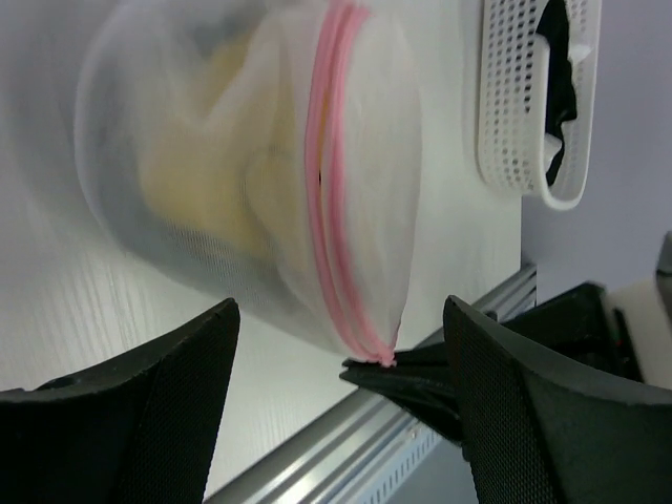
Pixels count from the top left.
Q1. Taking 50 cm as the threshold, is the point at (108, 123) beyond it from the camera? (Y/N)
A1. N

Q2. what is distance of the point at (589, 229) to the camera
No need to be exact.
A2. Estimated at 68 cm.

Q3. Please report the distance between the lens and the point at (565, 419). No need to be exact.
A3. About 7 cm from the camera.

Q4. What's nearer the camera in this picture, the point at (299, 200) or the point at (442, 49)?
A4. I'd say the point at (299, 200).

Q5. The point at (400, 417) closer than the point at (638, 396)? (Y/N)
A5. N

